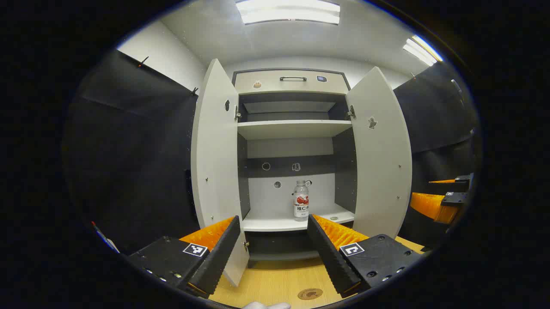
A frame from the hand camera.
- Point to a small round disc, then give the depth in centimeters.
= (334, 218), 48.5 cm
- Where in the image can you see the open cabinet?
= (296, 128)
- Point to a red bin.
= Not found
